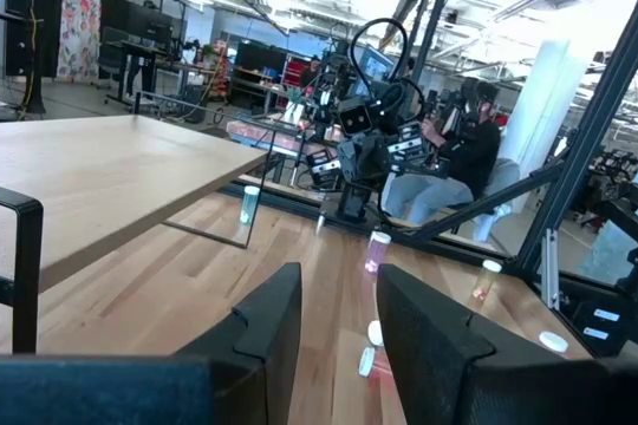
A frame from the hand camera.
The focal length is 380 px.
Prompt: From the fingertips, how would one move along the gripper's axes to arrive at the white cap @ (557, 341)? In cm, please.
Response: 25.6 centimeters right, 21.4 centimeters down and 24.5 centimeters forward.

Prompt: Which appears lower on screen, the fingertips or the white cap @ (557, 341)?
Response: The white cap @ (557, 341).

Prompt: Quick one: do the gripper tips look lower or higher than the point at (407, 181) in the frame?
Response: Lower.

